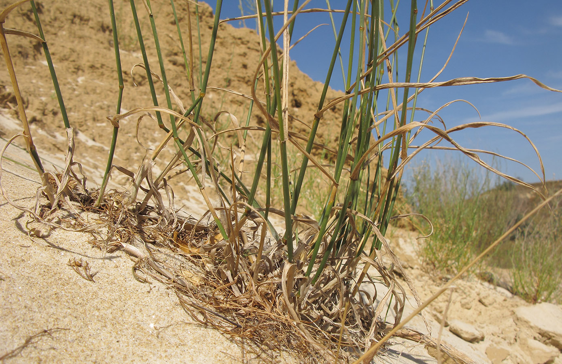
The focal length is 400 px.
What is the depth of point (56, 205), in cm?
50.7
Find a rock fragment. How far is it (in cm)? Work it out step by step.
Location: (465, 331)
Endpoints: (449, 323), (483, 339)
Size in pixels = sqrt((483 - 449)**2 + (339 - 323)**2) = 38 px
True size ~ 9.0 cm
Distance from the camera = focal length * true size / size in pixels = 400 * 9.0 / 38 = 94.7 cm
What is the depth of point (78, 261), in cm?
46.2
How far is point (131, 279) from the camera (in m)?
0.469
